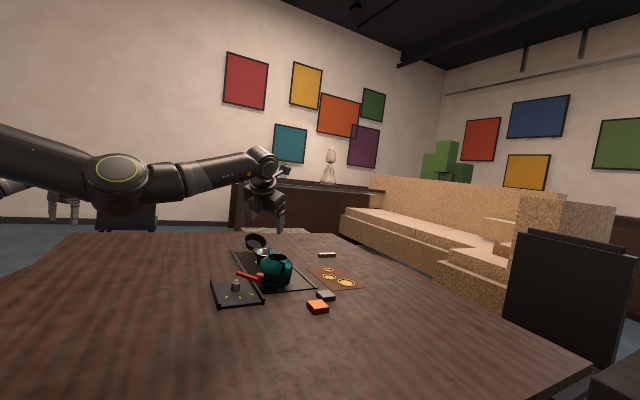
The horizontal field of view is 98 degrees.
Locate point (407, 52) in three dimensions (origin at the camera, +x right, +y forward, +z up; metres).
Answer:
(1.882, 6.040, 3.173)

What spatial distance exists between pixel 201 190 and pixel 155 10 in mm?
4914

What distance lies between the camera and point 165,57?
4200mm

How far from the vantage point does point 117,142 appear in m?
4.08

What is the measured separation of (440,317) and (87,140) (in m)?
4.88

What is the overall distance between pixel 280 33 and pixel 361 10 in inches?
57.32

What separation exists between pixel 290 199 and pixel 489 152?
4.41 meters

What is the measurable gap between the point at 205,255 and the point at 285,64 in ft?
15.52

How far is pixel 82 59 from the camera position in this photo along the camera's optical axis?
3.77 metres

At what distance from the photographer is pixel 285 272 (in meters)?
0.90

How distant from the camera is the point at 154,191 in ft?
1.67

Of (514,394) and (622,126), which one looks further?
(622,126)

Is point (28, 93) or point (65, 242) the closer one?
point (65, 242)

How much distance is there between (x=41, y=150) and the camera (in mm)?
447

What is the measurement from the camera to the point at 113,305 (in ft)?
2.31

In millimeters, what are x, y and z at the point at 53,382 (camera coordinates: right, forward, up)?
(-438, 461, -300)

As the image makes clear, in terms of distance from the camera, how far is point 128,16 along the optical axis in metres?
3.93

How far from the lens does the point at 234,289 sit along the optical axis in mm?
837

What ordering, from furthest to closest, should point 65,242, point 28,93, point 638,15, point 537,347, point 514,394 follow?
point 638,15, point 28,93, point 65,242, point 537,347, point 514,394

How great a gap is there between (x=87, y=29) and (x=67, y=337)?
4.84 m

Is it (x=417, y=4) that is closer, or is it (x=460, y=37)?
(x=417, y=4)

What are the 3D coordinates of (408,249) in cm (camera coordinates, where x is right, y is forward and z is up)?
(102.3, 324.6, -57.2)

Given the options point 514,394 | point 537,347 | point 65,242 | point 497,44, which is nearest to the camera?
point 514,394
